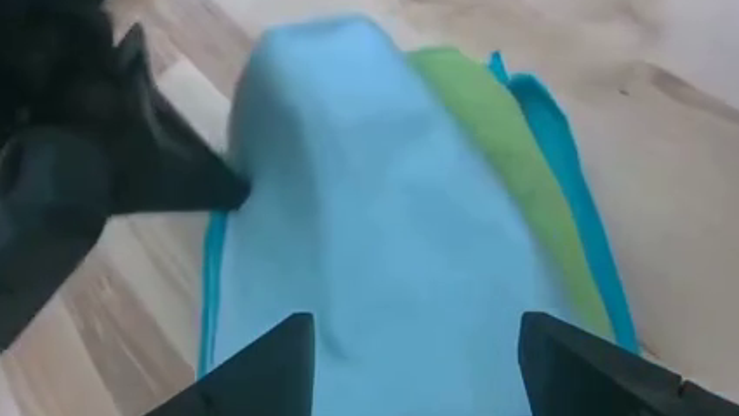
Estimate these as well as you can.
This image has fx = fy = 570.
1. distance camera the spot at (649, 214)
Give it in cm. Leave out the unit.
20.7
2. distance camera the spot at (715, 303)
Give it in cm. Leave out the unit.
18.7
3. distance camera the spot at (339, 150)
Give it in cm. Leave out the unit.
17.7
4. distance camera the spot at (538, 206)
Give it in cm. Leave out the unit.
17.4
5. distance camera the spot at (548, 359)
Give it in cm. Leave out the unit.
9.3
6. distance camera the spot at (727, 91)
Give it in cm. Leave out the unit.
21.9
